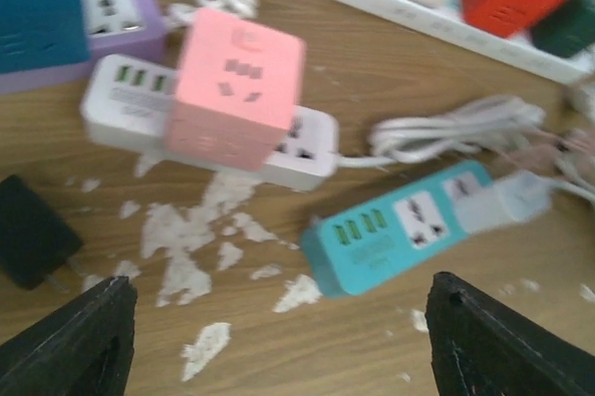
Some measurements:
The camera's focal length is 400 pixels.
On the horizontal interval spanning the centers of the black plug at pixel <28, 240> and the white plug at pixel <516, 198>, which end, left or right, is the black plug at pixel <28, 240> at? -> left
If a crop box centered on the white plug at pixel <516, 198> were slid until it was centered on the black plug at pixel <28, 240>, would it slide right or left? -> left
